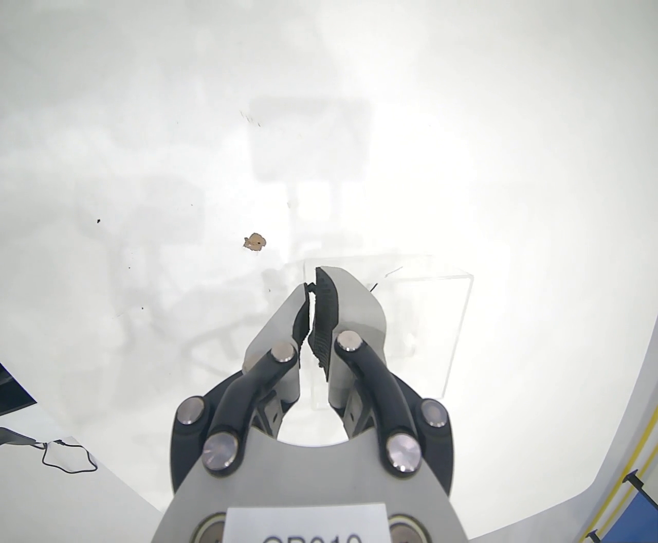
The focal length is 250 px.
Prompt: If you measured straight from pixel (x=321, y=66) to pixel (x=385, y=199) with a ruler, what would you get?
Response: 8.2 cm.

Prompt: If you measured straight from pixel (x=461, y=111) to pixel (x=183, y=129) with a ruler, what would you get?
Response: 16.2 cm.

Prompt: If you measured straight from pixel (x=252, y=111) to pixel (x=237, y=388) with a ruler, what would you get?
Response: 13.7 cm.

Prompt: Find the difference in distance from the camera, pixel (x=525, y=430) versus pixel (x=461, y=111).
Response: 11.6 cm.

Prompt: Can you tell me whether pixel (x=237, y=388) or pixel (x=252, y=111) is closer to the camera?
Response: Pixel (x=237, y=388).

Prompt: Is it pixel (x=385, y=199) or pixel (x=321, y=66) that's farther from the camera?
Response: Pixel (x=385, y=199).

